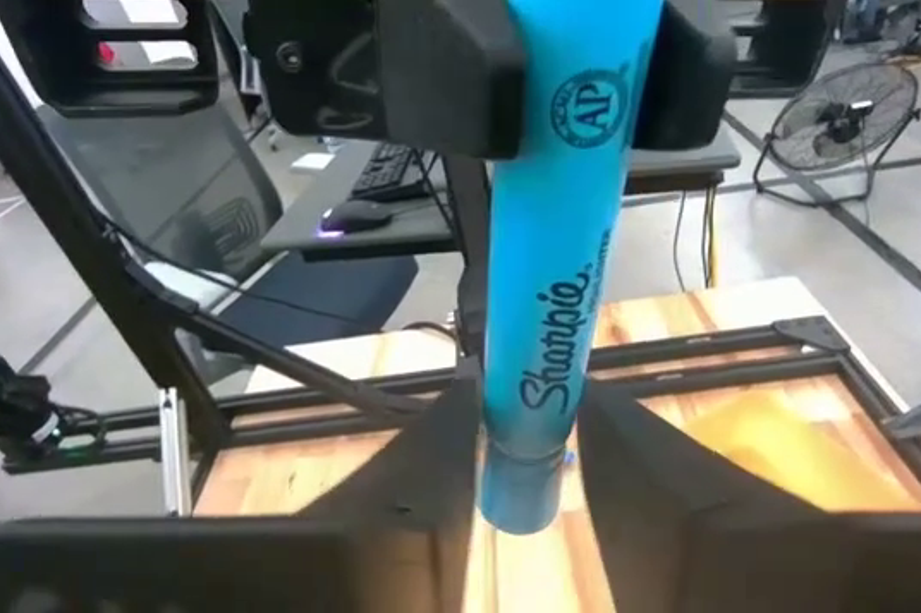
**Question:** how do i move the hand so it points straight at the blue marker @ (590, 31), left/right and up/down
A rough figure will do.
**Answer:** The horizontal and vertical correction to target the blue marker @ (590, 31) is 0 centimeters right and 6 centimeters up.

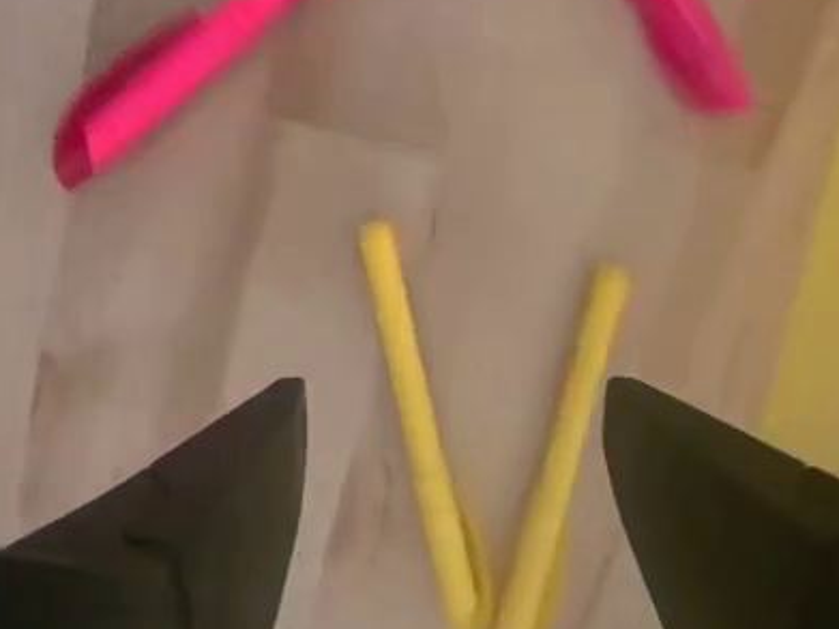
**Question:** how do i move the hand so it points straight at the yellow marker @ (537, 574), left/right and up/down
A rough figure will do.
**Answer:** The horizontal and vertical correction to target the yellow marker @ (537, 574) is 3 centimeters right and 11 centimeters down.

